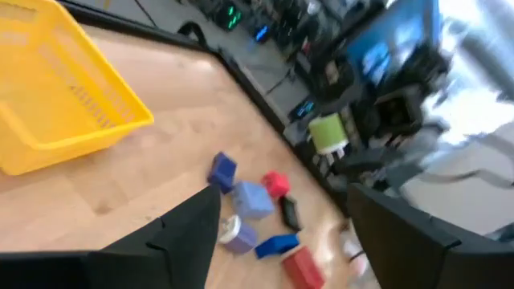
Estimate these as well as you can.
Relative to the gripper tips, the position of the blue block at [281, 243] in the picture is lower.
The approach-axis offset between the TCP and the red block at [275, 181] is 304 mm.
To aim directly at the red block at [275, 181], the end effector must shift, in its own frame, down.
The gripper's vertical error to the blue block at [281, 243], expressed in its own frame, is 174 mm down.
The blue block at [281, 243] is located 246 mm from the end effector's fingertips.
